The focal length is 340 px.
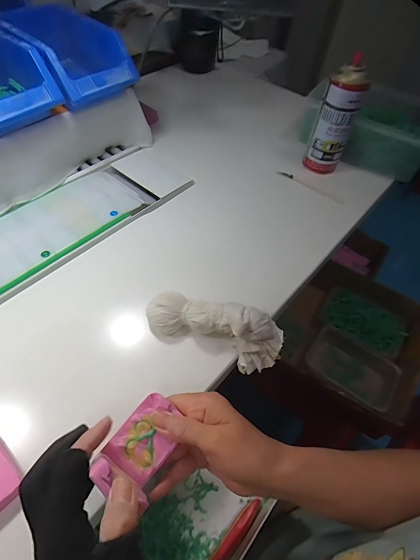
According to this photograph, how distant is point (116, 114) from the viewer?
1.897 ft

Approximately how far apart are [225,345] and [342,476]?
175 mm

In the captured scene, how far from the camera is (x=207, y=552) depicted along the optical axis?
1.199 ft

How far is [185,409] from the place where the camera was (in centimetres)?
29.0

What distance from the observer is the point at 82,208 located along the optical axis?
1.640 feet

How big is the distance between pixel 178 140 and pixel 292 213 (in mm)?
306

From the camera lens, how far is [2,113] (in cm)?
40.9

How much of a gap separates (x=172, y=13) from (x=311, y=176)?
594mm

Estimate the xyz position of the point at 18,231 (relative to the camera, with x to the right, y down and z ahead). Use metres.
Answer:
(-0.265, -0.067, 0.464)

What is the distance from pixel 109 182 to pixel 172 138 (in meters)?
0.261

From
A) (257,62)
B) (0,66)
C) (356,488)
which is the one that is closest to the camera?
(356,488)

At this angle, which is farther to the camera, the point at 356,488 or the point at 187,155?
the point at 187,155

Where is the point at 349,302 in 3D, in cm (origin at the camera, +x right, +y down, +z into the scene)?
(30.0, 4.8, 72.1)

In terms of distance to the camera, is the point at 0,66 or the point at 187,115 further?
the point at 187,115

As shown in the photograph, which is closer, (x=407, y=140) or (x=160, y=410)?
(x=160, y=410)

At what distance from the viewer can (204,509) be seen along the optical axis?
387mm

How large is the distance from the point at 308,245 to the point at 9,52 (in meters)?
0.598

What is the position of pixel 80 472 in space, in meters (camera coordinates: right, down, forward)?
(-0.082, 0.121, 0.211)

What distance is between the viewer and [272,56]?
1072mm

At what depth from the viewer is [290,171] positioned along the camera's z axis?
0.620m

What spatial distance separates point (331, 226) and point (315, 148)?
0.495ft

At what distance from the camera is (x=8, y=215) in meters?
0.484

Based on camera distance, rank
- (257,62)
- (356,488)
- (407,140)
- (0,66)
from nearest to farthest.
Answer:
(356,488)
(0,66)
(407,140)
(257,62)
